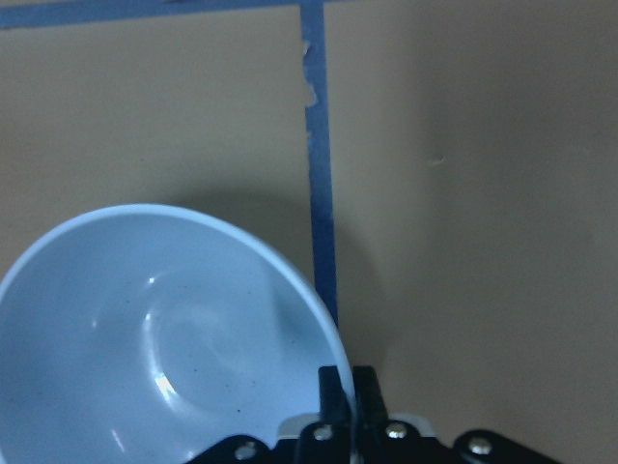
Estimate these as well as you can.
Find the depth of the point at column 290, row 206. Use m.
I'd estimate 0.200 meters.

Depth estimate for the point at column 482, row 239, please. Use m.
The depth is 0.199 meters.

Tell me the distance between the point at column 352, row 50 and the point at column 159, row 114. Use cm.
They're about 8.9 centimeters apart.

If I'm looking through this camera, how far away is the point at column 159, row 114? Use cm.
That's 19.8 centimeters.

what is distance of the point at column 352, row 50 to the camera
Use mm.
Looks like 192 millimeters.

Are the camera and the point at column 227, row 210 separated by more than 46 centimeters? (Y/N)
N

